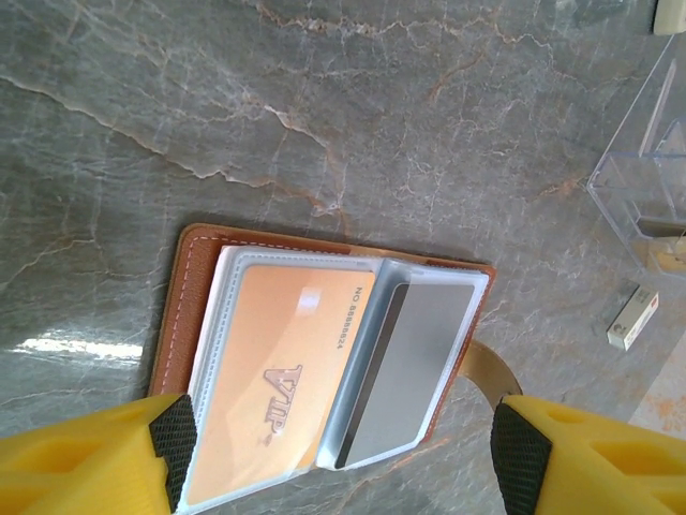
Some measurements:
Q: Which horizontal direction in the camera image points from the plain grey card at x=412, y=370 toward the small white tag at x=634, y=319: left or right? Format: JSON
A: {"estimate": "right"}
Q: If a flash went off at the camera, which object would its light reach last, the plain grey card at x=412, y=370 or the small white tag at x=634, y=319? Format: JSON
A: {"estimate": "the small white tag"}
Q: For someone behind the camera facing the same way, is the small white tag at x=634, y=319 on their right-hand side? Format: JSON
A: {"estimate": "yes"}
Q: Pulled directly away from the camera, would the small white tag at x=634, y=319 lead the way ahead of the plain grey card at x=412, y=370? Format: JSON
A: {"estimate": "yes"}
